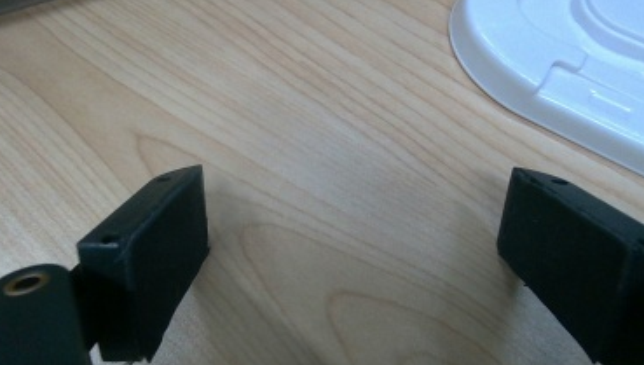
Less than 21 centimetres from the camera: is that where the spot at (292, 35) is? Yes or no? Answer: Yes
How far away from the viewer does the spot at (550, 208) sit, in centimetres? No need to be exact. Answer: 7 centimetres or so.
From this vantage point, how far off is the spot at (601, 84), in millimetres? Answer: The depth is 115 millimetres.
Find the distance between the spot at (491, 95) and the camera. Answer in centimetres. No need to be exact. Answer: Approximately 12 centimetres.
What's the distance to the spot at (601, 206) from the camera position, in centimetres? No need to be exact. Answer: Somewhere near 7 centimetres.
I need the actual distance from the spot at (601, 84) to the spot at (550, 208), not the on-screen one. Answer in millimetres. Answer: I'd say 67 millimetres.
